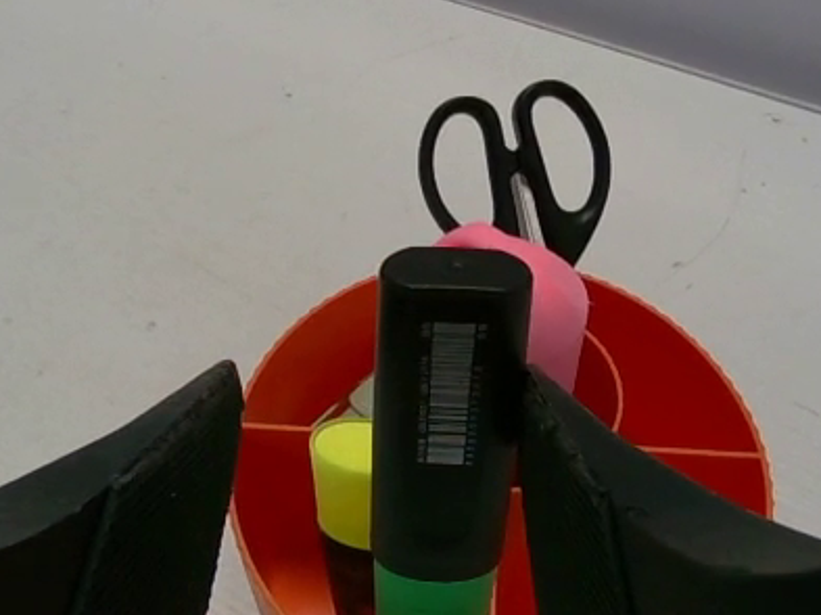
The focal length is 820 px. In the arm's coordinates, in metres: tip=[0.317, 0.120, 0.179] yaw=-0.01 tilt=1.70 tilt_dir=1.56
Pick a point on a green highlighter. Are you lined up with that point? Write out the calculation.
Green highlighter: at (448, 448)
Where the gripper would land if lowered vertically: (375, 383)
Gap right in the image ~ 0.013 m
Gap up in the image ~ -0.013 m
Image right, in the arm's axes = (cos(yaw), sin(yaw)) = (cos(-0.01), sin(-0.01)) = (1.000, -0.010)
Image up, in the arm's axes = (-sin(yaw), cos(yaw)) = (0.010, 1.000)
Move = gap right * image right + gap up * image up = 0.013 * (1.000, -0.010) + (-0.013) * (0.010, 1.000) = (0.013, -0.013) m
Goal = tip + move = (0.317, 0.120) + (0.013, -0.013) = (0.330, 0.107) m
Distance to move = sqrt(0.013**2 + (-0.013)**2) = 0.018 m
Lined up (within 0.02 m)? 0.018 < 0.02, so yes
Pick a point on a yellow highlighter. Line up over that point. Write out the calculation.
Yellow highlighter: at (343, 480)
Where the gripper would land if lowered vertically: (375, 383)
Gap right in the image ~ -0.007 m
Gap up in the image ~ 0.001 m
Image right, in the arm's axes = (cos(yaw), sin(yaw)) = (cos(-0.01), sin(-0.01)) = (1.000, -0.010)
Image up, in the arm's axes = (-sin(yaw), cos(yaw)) = (0.010, 1.000)
Move = gap right * image right + gap up * image up = -0.007 * (1.000, -0.010) + 0.001 * (0.010, 1.000) = (-0.007, 0.001) m
Goal = tip + move = (0.317, 0.120) + (-0.007, 0.001) = (0.310, 0.121) m
Distance to move = sqrt((-0.007)**2 + 0.001**2) = 0.007 m
Lined up to begin with (within 0.02 m)? 0.007 < 0.02, so yes
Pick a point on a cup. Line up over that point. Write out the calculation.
Cup: at (661, 406)
Where the gripper would land if lowered vertically: (375, 383)
Gap right in the image ~ 0.088 m
Gap up in the image ~ 0.074 m (as if seen from straight overhead; perspective puts the point's pixel below the landing spot)
Image right, in the arm's axes = (cos(yaw), sin(yaw)) = (cos(-0.01), sin(-0.01)) = (1.000, -0.010)
Image up, in the arm's axes = (-sin(yaw), cos(yaw)) = (0.010, 1.000)
Move = gap right * image right + gap up * image up = 0.088 * (1.000, -0.010) + 0.074 * (0.010, 1.000) = (0.089, 0.073) m
Goal = tip + move = (0.317, 0.120) + (0.089, 0.073) = (0.406, 0.193) m
Distance to move = sqrt(0.089**2 + 0.073**2) = 0.115 m
Lined up to begin with (within 0.02 m)? 0.115 >= 0.02, so no
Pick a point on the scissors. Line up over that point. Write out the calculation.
Scissors: at (517, 155)
Where the gripper would land if lowered vertically: (375, 383)
Gap right in the image ~ 0.040 m
Gap up in the image ~ 0.129 m
Image right, in the arm's axes = (cos(yaw), sin(yaw)) = (cos(-0.01), sin(-0.01)) = (1.000, -0.010)
Image up, in the arm's axes = (-sin(yaw), cos(yaw)) = (0.010, 1.000)
Move = gap right * image right + gap up * image up = 0.040 * (1.000, -0.010) + 0.129 * (0.010, 1.000) = (0.041, 0.129) m
Goal = tip + move = (0.317, 0.120) + (0.041, 0.129) = (0.358, 0.249) m
Distance to move = sqrt(0.041**2 + 0.129**2) = 0.135 m
Lined up to begin with (within 0.02 m)? 0.135 >= 0.02, so no
